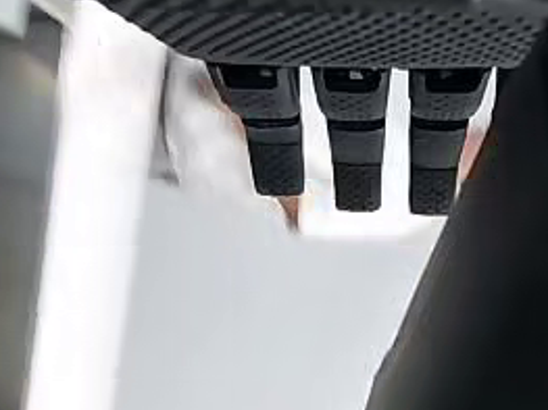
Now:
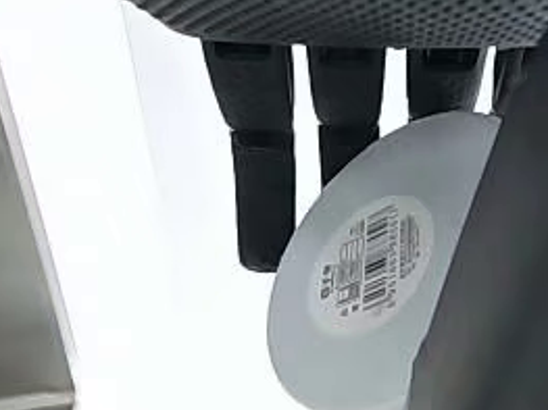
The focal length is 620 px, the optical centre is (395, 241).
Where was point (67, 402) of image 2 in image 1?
out of view
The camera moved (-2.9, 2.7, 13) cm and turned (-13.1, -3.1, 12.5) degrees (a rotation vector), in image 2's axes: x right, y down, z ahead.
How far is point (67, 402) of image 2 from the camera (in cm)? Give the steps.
In image 1: out of view, so can't triangulate
Estimated depth ≈ 39.6 cm
